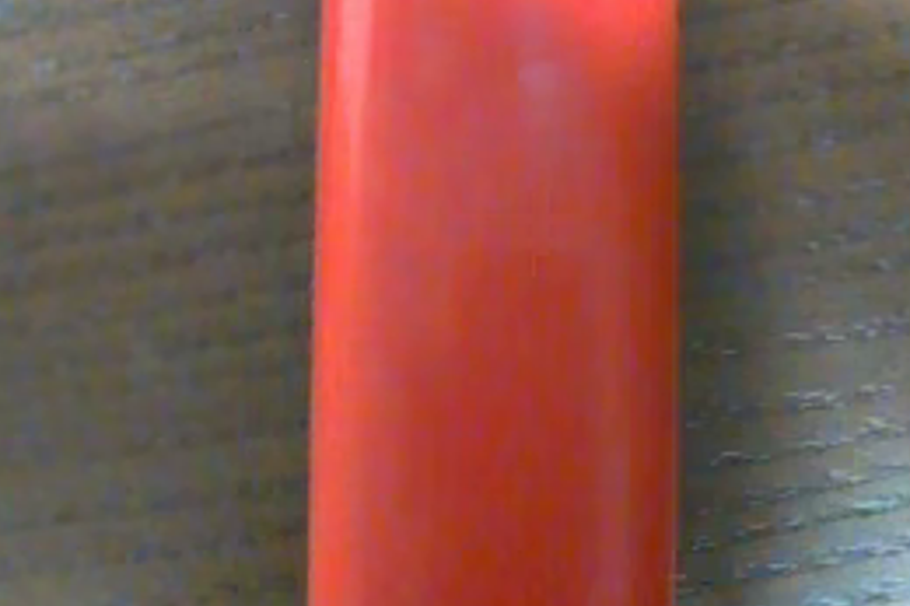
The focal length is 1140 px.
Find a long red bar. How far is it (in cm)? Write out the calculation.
Pixel: (498, 236)
Edge pixels: (317, 316), (674, 322)
Size in the image = √((674 - 317)² + (322 - 316)²) = 357 px
Actual size ≈ 2.1 cm
Distance from the camera = focal length × actual size / size in the image = 1140 × 2.1 / 357 = 6.7 cm
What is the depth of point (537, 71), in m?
0.068
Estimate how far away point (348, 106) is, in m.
0.068
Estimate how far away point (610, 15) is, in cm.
6.8
